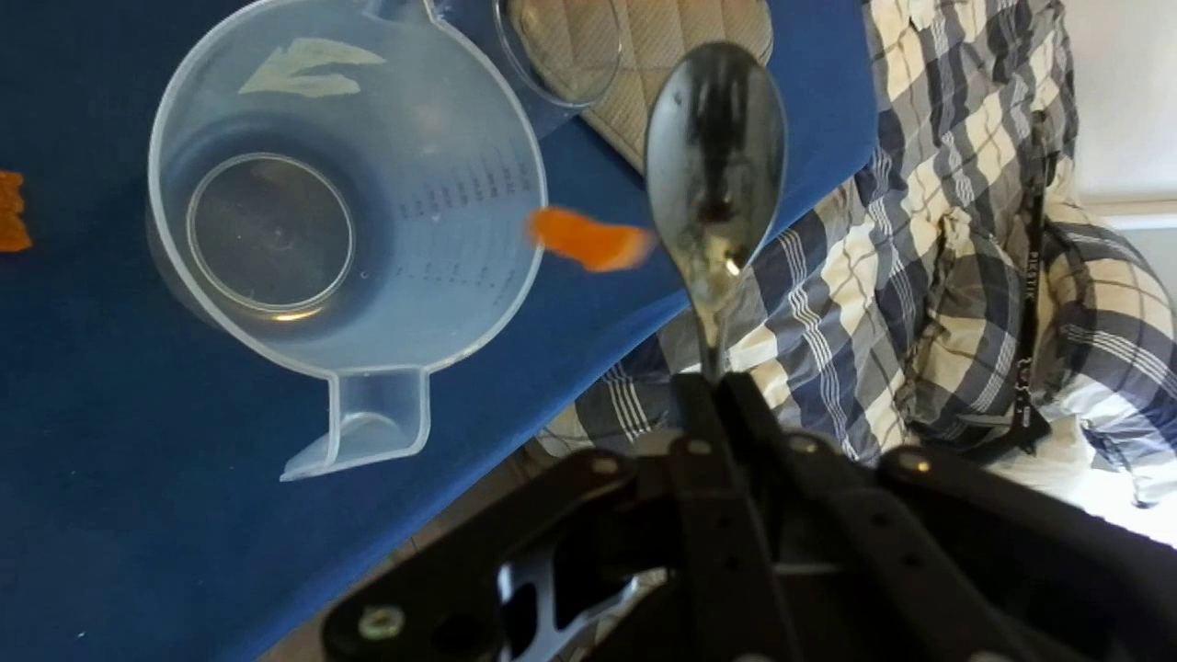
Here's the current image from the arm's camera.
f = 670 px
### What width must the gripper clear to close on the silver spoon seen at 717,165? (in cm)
approximately 3.2 cm

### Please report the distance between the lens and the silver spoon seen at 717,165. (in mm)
approximately 165 mm

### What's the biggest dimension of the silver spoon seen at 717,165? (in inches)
approximately 2.9 in

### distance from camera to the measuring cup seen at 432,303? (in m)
approximately 0.308 m

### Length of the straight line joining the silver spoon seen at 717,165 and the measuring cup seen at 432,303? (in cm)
approximately 17.9 cm

